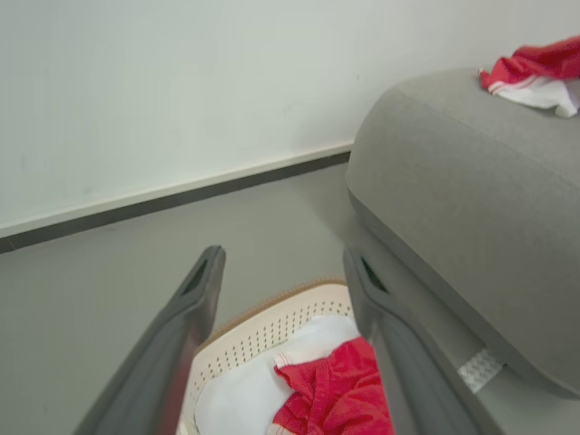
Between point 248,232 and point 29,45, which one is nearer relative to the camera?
point 29,45

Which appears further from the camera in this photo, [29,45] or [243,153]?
[243,153]

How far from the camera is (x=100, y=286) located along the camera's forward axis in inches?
21.81

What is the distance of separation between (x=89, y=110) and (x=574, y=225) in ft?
2.484

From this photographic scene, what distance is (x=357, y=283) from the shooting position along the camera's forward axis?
0.296 ft

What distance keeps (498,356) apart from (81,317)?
736 mm

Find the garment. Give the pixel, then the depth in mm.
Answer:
(339, 393), 356 mm

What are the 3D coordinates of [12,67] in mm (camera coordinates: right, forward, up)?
(-442, 437, 242)

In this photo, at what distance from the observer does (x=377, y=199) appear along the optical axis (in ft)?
1.936

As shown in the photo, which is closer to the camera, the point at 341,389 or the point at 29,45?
the point at 341,389

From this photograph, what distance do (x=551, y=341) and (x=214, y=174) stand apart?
0.704m

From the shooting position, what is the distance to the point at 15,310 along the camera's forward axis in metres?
0.498

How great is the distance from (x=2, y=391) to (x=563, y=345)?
2.638 feet

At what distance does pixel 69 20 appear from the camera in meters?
0.442

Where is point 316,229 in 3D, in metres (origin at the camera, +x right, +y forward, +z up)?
(0.067, 0.728, -0.030)

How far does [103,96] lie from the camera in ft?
1.731

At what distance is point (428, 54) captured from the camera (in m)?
0.846

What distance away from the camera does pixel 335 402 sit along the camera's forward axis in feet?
1.155
